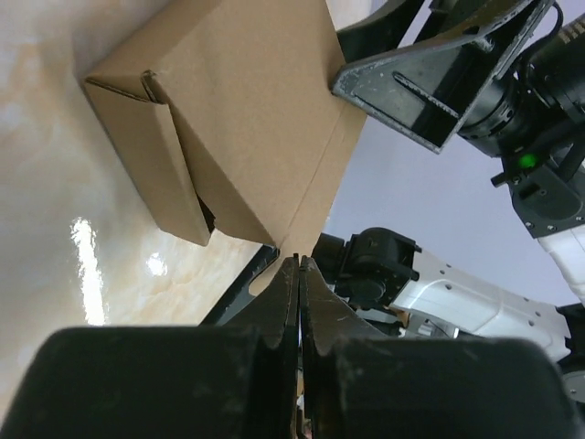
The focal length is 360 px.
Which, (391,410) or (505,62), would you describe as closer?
(391,410)

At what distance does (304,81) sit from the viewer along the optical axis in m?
0.17

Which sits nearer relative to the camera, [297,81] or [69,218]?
[69,218]

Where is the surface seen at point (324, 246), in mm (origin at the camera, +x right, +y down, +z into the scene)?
(34, 33, 450)

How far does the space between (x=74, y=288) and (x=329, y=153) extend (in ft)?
0.43

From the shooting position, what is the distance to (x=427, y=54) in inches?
7.49

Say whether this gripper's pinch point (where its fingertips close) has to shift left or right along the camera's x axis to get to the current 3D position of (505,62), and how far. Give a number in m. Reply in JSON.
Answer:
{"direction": "right", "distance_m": 0.115}

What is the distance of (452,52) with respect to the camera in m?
0.20

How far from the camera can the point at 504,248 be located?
0.75 metres

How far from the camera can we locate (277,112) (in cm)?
15.1

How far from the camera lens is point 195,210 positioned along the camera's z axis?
143 millimetres

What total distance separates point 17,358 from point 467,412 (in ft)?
0.46

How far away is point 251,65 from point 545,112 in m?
0.25

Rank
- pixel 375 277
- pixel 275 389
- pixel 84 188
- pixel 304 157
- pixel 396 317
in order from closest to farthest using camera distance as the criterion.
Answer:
pixel 275 389, pixel 84 188, pixel 304 157, pixel 375 277, pixel 396 317

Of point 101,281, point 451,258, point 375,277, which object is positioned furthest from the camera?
point 451,258

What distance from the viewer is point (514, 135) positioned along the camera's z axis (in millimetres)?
277

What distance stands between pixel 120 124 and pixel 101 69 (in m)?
0.02

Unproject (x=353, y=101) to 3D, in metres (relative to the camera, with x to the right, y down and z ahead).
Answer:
(0.030, -0.064, 0.192)

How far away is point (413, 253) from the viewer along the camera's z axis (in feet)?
1.42

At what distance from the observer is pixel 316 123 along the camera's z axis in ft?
0.58

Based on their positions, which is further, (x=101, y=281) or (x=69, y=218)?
(x=101, y=281)

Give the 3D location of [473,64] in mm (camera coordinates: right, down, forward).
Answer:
(102, -90, 204)

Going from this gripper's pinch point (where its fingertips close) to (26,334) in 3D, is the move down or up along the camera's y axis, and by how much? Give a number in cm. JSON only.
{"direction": "down", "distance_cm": 1.8}

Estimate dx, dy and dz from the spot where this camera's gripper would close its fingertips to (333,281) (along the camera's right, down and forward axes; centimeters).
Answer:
(4.3, 5.5, 28.7)

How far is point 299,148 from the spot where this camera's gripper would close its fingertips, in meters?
0.06

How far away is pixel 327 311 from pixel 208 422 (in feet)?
0.20

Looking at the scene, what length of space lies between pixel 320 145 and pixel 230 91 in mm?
66
